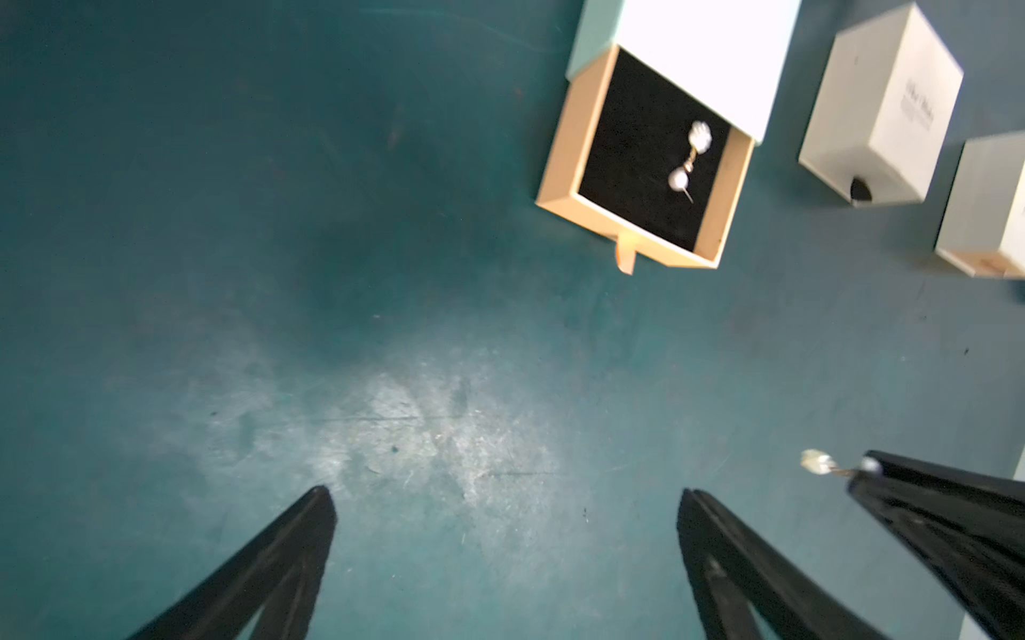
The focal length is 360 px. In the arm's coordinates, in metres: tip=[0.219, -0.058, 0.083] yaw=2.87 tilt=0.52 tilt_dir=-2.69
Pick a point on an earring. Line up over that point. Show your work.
Earring: at (699, 136)
Going straight down, the gripper lands at: (445, 407)
Offset right in the image ≈ 0.120 m
Offset up in the image ≈ 0.117 m
Image right, in the arm's axes = (cos(yaw), sin(yaw)) = (cos(2.87), sin(2.87)) = (-0.963, 0.268)
Image up, in the arm's axes = (-sin(yaw), cos(yaw)) = (-0.268, -0.963)
Move = offset right × image right + offset up × image up = 0.120 × (-0.963, 0.268) + 0.117 × (-0.268, -0.963) = (-0.147, -0.081) m
New position = tip + move = (0.219, -0.058) + (-0.147, -0.081) = (0.072, -0.139) m
Distance to move = √((-0.147)² + (-0.081)²) = 0.168 m
Already lined up (within 0.02 m)? 0.168 ≥ 0.02, so no
